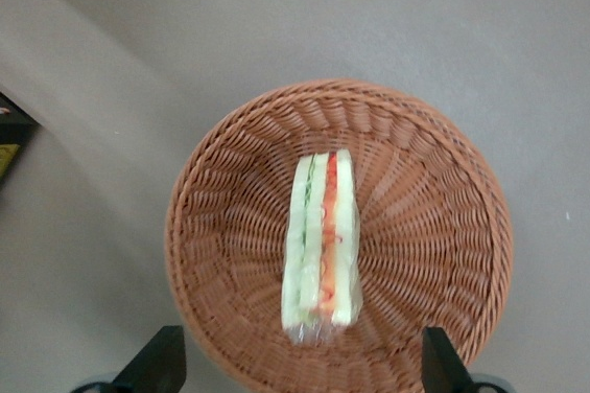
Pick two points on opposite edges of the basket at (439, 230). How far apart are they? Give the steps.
Actual span: about 28.8 cm
Edges: (203, 346), (473, 147)
Span in pixels = sqrt((473 - 203)^2 + (346 - 147)^2) = 335 px
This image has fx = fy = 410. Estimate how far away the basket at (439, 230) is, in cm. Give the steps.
Distance = focal length * actual span / span in pixels = 410 * 28.8 / 335 = 35.2 cm
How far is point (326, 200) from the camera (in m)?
0.31
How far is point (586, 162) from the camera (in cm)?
35.7
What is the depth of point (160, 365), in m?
0.13
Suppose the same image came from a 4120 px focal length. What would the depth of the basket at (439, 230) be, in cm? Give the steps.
Distance = focal length * actual span / span in pixels = 4120 * 28.8 / 335 = 354.2 cm
